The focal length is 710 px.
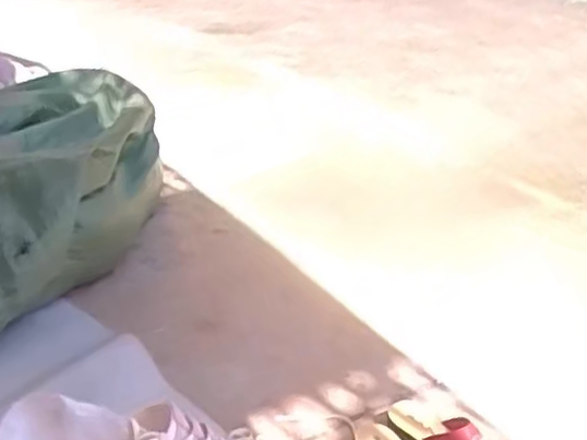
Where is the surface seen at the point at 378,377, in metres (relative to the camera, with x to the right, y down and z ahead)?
(0.142, 0.266, 1.198)

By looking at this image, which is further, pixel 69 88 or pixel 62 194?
pixel 69 88

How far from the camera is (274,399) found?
3.719 ft

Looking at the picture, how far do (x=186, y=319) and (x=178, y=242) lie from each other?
0.758 feet

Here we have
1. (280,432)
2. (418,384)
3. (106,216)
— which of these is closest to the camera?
(280,432)

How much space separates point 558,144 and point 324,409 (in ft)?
4.633

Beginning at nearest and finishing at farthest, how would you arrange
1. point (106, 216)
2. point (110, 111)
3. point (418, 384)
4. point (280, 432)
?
point (280, 432) < point (418, 384) < point (106, 216) < point (110, 111)

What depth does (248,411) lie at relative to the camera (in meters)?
1.111

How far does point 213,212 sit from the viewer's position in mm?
1711

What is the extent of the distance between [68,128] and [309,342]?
2.088 feet

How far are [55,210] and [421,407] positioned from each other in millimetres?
695

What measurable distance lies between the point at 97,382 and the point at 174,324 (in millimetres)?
247

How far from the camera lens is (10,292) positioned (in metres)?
1.151

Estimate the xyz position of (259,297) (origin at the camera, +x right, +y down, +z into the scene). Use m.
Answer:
(-0.069, 0.153, 1.398)

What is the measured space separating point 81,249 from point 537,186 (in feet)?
4.040

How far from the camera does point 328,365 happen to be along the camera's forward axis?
47.54 inches

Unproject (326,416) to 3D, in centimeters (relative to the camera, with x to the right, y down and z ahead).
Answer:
(5.2, 31.0, 111.2)

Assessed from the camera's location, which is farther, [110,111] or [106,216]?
[110,111]

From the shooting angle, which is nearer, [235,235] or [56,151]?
[56,151]

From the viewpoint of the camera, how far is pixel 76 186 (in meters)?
1.216

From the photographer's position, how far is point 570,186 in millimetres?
1944

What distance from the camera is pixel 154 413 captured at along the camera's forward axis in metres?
0.854

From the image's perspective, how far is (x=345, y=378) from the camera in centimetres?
118.7
